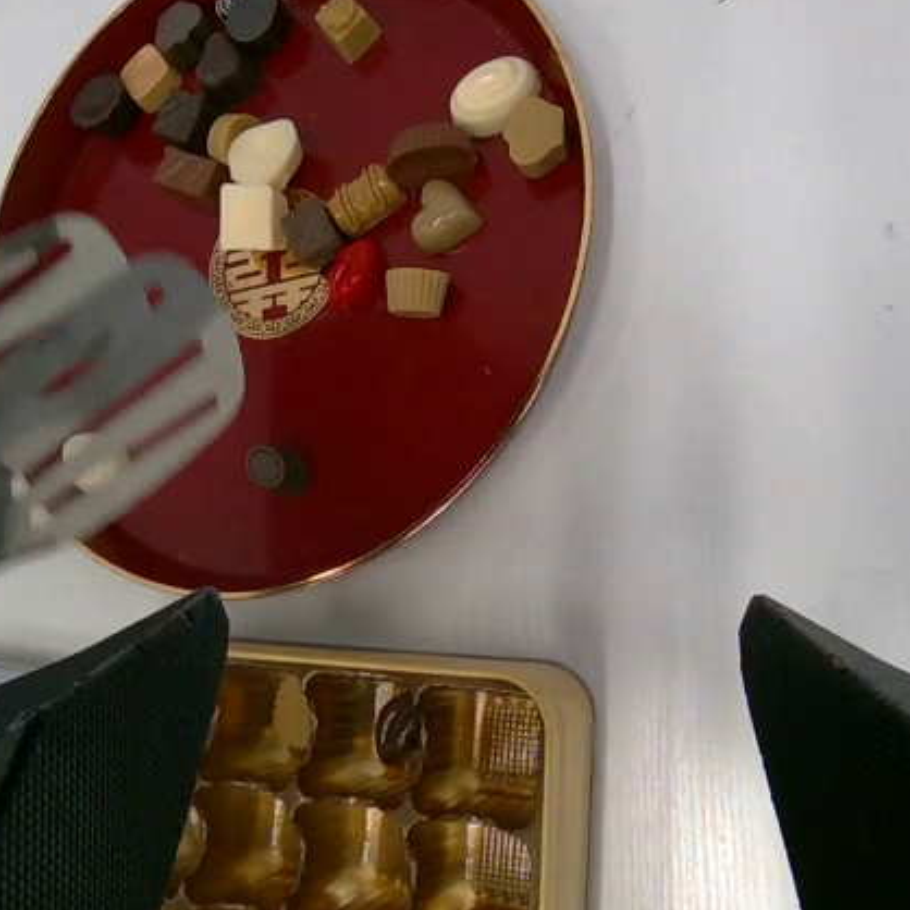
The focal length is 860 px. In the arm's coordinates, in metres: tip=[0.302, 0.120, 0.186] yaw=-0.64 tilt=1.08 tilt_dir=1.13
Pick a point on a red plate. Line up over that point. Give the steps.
Red plate: at (392, 406)
Going straight down, the gripper lands at: (656, 638)
Gap right in the picture: about -0.104 m
Gap up in the picture: about 0.095 m
Picture right, in the arm's axes = (cos(yaw), sin(yaw)) = (cos(-0.64), sin(-0.64)) = (0.802, -0.597)
Picture up, in the arm's axes = (-sin(yaw), cos(yaw)) = (0.597, 0.802)
Move = gap right * picture right + gap up * picture up = -0.104 * (0.802, -0.597) + 0.095 * (0.597, 0.802) = (-0.027, 0.138) m
Target = tip + move = (0.302, 0.120) + (-0.027, 0.138) = (0.275, 0.258) m
Length of the move = sqrt((-0.027)^2 + 0.138^2) = 0.141 m
Lined up to begin with (within 0.02 m)? 0.141 >= 0.02, so no
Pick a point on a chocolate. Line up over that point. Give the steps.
Chocolate: at (103, 109)
Going straight down, the gripper lands at: (656, 638)
Gap right in the picture: about -0.252 m
Gap up in the picture: about 0.251 m
Picture right, in the arm's axes = (cos(yaw), sin(yaw)) = (cos(-0.64), sin(-0.64)) = (0.802, -0.597)
Picture up, in the arm's axes = (-sin(yaw), cos(yaw)) = (0.597, 0.802)
Move = gap right * picture right + gap up * picture up = -0.252 * (0.802, -0.597) + 0.251 * (0.597, 0.802) = (-0.052, 0.352) m
Target = tip + move = (0.302, 0.120) + (-0.052, 0.352) = (0.250, 0.472) m
Length of the move = sqrt((-0.052)^2 + 0.352^2) = 0.356 m
Lined up to begin with (within 0.02 m)? 0.356 >= 0.02, so no
